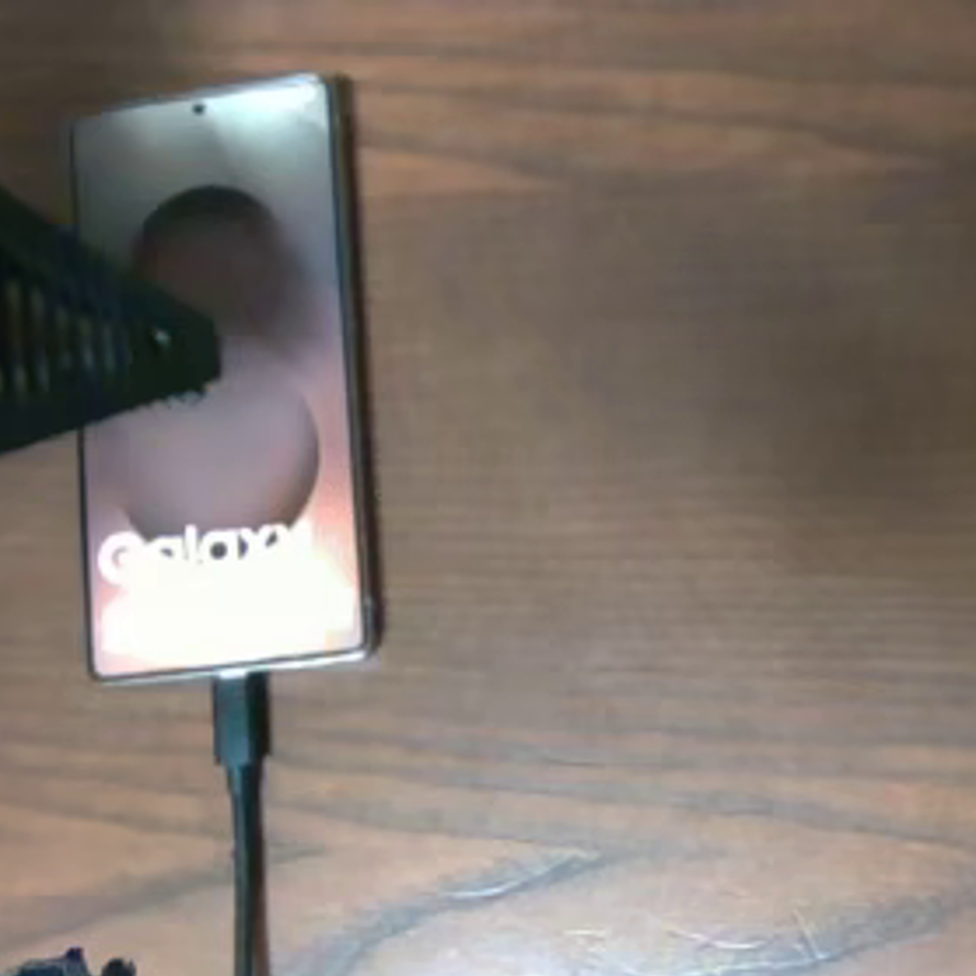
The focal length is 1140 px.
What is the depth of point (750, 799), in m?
0.284
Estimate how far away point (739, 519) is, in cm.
29.4
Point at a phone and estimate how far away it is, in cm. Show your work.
Position in the image: (222, 474)
Edges: (199, 95), (235, 668)
Size in pixels = sqrt((235 - 199)^2 + (668 - 95)^2) = 574 px
Physical size: about 16.6 cm
Depth = focal length * physical size / size in pixels = 1140 * 16.6 / 574 = 33.0 cm
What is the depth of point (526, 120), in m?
0.317
